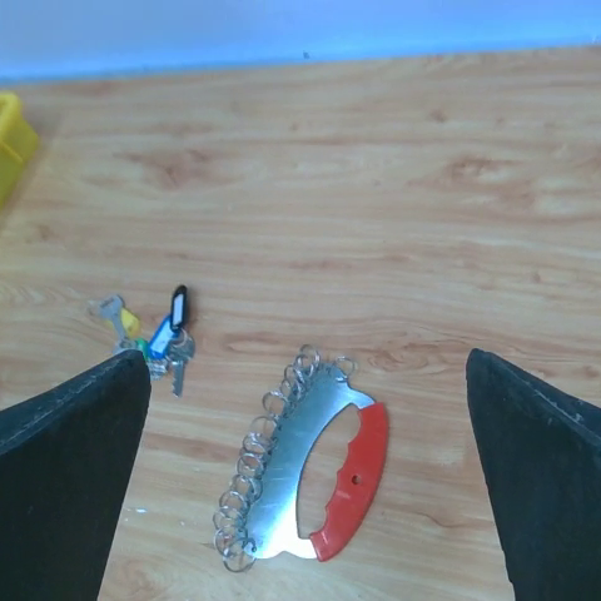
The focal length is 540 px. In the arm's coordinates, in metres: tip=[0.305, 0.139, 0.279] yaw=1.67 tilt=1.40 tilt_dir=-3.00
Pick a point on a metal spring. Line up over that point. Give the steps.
Metal spring: at (281, 400)
Spot straight below the gripper: (402, 507)
Error right in the picture ≈ -0.089 m
Error up in the picture ≈ 0.085 m
Picture right, in the arm's axes = (cos(yaw), sin(yaw)) = (cos(1.67), sin(1.67)) = (-0.099, 0.995)
Picture up, in the arm's axes = (-sin(yaw), cos(yaw)) = (-0.995, -0.099)
Move = error right × picture right + error up × picture up = -0.089 × (-0.099, 0.995) + 0.085 × (-0.995, -0.099) = (-0.076, -0.097) m
New position = tip + move = (0.305, 0.139) + (-0.076, -0.097) = (0.229, 0.042) m
Distance to move = √((-0.076)² + (-0.097)²) = 0.123 m
Lined up before moving (within 0.02 m)? 0.123 ≥ 0.02, so no
